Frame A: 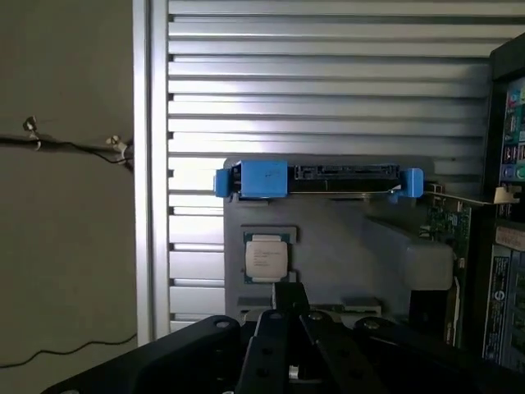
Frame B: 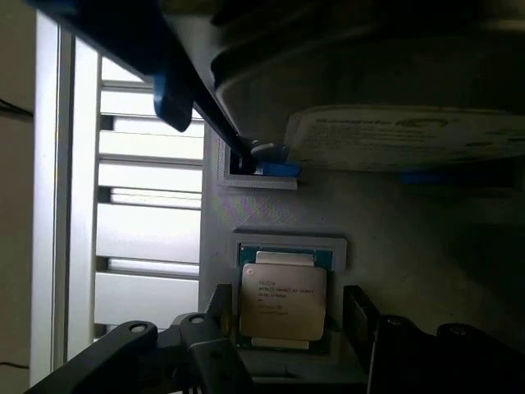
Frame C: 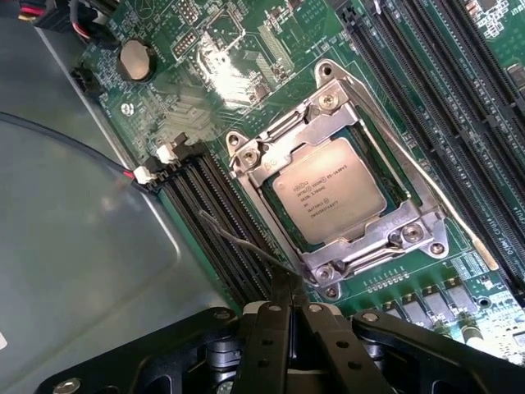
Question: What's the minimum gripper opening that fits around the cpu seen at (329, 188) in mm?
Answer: 43 millimetres.

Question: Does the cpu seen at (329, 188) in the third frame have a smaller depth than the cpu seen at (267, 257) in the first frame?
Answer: Yes.

